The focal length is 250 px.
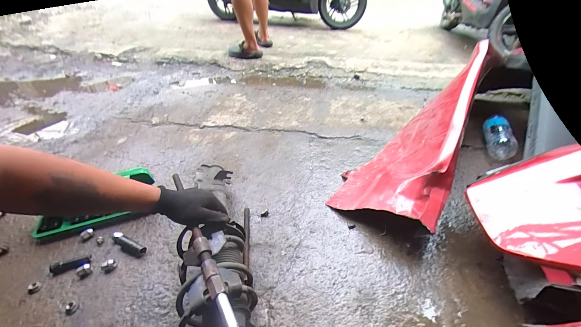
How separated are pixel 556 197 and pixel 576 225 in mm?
69

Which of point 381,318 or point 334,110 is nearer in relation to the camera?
point 381,318

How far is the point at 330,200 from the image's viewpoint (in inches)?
28.93

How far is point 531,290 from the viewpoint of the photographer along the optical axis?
0.452 metres

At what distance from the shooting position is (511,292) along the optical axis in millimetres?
521

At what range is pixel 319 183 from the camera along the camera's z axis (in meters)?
0.809

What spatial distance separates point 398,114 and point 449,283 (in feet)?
2.792

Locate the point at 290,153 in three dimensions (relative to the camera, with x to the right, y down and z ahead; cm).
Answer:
(0.1, -3.6, 94.5)

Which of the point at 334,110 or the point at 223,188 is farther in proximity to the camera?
the point at 334,110

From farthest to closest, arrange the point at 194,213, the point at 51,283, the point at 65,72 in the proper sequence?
the point at 65,72 > the point at 51,283 > the point at 194,213

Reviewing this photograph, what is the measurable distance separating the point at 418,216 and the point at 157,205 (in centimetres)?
53.7

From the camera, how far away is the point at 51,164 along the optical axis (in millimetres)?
327

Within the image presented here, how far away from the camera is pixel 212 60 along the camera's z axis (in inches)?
74.56

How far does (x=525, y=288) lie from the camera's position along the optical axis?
1.528 ft

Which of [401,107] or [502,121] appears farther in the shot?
[401,107]

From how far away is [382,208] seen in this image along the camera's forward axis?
0.620 meters

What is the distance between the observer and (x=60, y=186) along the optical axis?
1.092ft

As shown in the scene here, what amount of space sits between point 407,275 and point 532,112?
63.0 centimetres

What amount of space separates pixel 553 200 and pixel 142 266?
879 millimetres

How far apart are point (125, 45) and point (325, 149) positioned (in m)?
2.073

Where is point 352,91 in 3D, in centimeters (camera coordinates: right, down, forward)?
(36.9, -42.8, 149.8)

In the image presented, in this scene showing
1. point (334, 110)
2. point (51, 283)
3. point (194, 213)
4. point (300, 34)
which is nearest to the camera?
point (194, 213)

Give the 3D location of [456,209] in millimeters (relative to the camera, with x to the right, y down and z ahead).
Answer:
(464, 127, 705)
